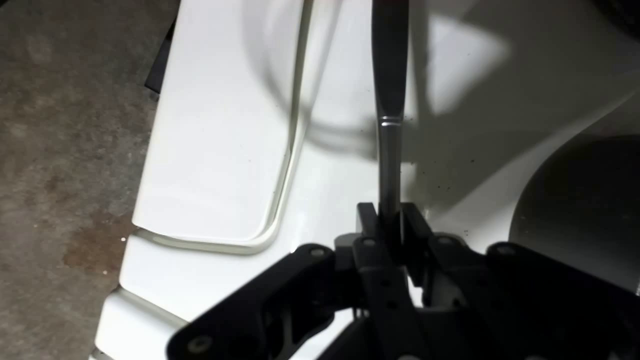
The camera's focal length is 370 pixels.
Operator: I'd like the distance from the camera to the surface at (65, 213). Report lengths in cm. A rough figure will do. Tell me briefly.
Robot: Measured from the camera, the surface at (65, 213) is 114 cm away.
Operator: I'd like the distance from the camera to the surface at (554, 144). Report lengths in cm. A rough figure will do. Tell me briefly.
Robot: Measured from the camera, the surface at (554, 144) is 30 cm away.
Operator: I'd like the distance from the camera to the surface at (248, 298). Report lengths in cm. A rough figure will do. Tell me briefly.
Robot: Measured from the camera, the surface at (248, 298) is 10 cm away.
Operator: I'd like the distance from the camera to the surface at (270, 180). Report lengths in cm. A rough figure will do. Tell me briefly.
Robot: Measured from the camera, the surface at (270, 180) is 28 cm away.
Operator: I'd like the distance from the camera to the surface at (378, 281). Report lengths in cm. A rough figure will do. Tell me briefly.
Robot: Measured from the camera, the surface at (378, 281) is 10 cm away.
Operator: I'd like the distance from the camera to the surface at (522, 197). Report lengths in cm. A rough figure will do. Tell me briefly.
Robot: Measured from the camera, the surface at (522, 197) is 30 cm away.
